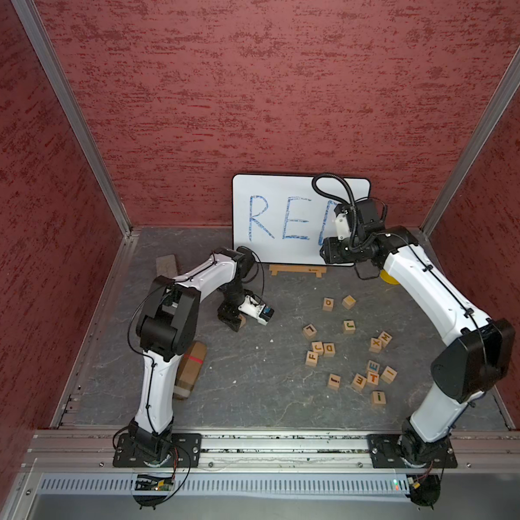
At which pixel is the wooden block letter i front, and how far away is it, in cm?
(378, 396), 81.4 cm
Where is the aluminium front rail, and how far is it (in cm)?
(60, 451), 78.6 cm
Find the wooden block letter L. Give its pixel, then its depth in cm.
(309, 331), 92.8 cm
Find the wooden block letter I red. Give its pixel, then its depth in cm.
(334, 381), 84.0 cm
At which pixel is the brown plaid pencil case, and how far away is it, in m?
(187, 375), 0.842 m
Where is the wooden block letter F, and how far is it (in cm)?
(312, 358), 88.0 cm
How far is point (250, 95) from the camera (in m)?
0.866
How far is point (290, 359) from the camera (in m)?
0.899
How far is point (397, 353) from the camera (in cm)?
91.6
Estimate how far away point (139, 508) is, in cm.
68.9
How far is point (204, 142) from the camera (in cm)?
97.7
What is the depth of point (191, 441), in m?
0.765
